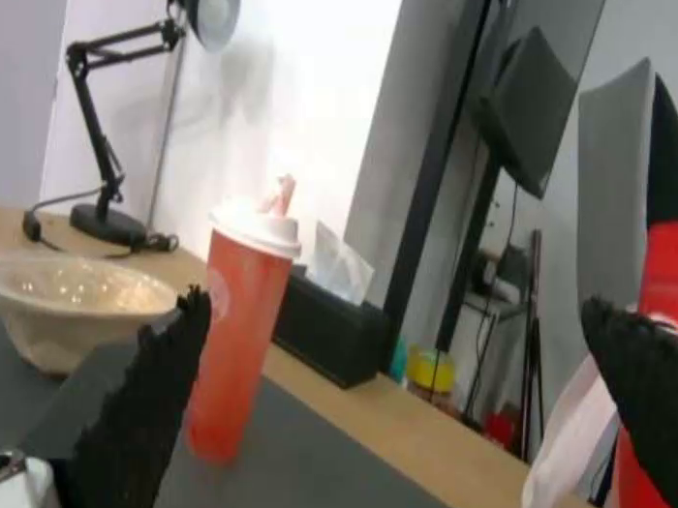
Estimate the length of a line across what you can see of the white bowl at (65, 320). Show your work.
Real span ≈ 13.0 cm
Endpoints: (57, 374), (76, 256)
Span in the image = √((76 - 57)² + (374 - 256)²) = 120 px
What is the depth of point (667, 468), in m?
0.096
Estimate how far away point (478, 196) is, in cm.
144.7
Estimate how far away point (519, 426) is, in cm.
257.1
